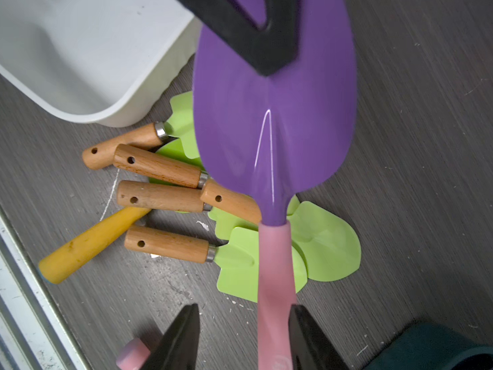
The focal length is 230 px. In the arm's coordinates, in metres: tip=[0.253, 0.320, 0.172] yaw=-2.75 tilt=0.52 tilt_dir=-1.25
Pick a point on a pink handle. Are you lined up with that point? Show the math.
Pink handle: at (274, 298)
Going straight down, the gripper lands at: (243, 247)
Error right in the picture ≈ 0.012 m
Error up in the picture ≈ 0.001 m
Picture right, in the arm's axes = (cos(yaw), sin(yaw)) = (cos(-2.75), sin(-2.75)) = (-0.924, -0.382)
Picture up, in the arm's axes = (-sin(yaw), cos(yaw)) = (0.382, -0.924)
Move = error right × picture right + error up × picture up = 0.012 × (-0.924, -0.382) + 0.001 × (0.382, -0.924) = (-0.011, -0.006) m
Target = tip + move = (0.253, 0.320) + (-0.011, -0.006) = (0.242, 0.314) m
Distance to move = √((-0.011)² + (-0.006)²) = 0.013 m
Lined up (within 0.02 m)? 0.013 < 0.02, so yes
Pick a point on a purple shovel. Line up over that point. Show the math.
Purple shovel: at (272, 124)
Going straight down, the gripper lands at: (243, 247)
Error right in the picture ≈ 0.010 m
Error up in the picture ≈ 0.076 m
Picture right, in the arm's axes = (cos(yaw), sin(yaw)) = (cos(-2.75), sin(-2.75)) = (-0.924, -0.382)
Picture up, in the arm's axes = (-sin(yaw), cos(yaw)) = (0.382, -0.924)
Move = error right × picture right + error up × picture up = 0.010 × (-0.924, -0.382) + 0.076 × (0.382, -0.924) = (0.020, -0.074) m
Target = tip + move = (0.253, 0.320) + (0.020, -0.074) = (0.273, 0.246) m
Distance to move = √(0.020² + (-0.074)²) = 0.077 m
Already lined up (within 0.02 m)? 0.077 ≥ 0.02, so no
